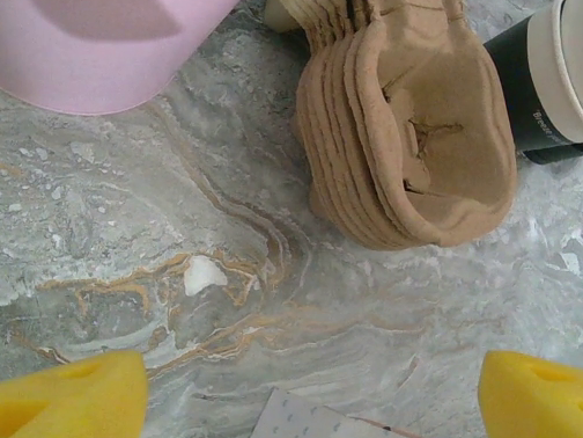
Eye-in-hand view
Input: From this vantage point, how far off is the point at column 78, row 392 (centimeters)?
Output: That's 7 cm.
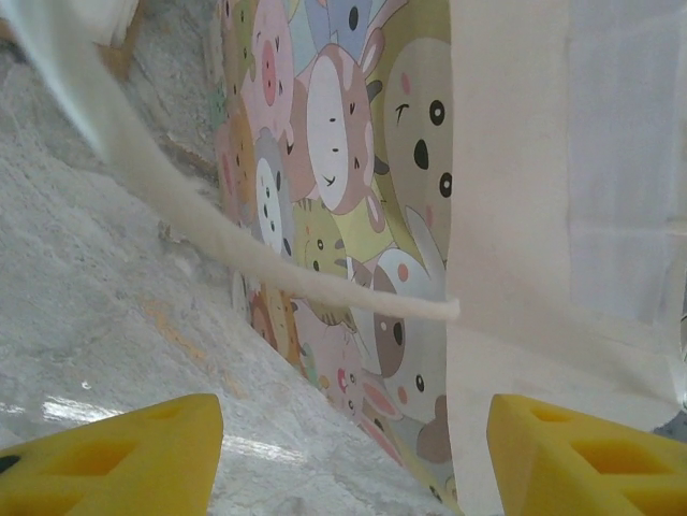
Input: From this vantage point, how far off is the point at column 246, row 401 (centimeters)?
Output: That's 36 cm.
